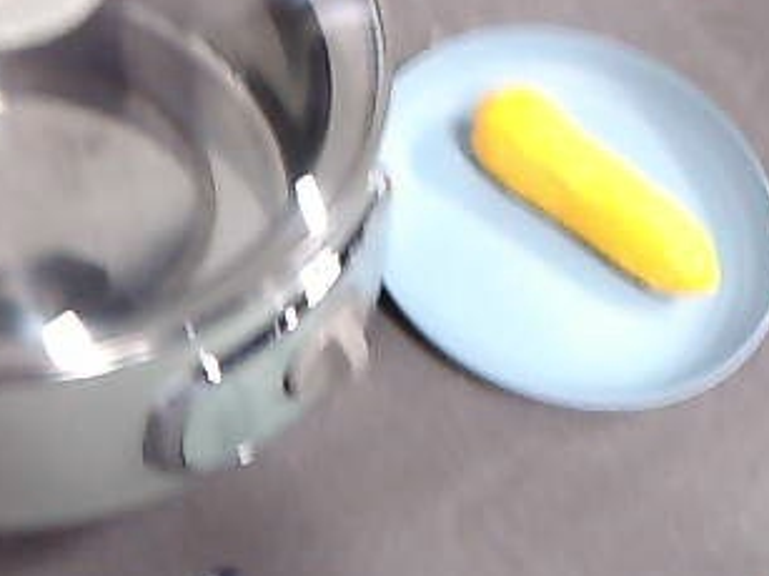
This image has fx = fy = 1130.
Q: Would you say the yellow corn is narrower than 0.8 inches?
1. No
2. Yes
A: 1
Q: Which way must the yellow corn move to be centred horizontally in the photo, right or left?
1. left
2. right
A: 1
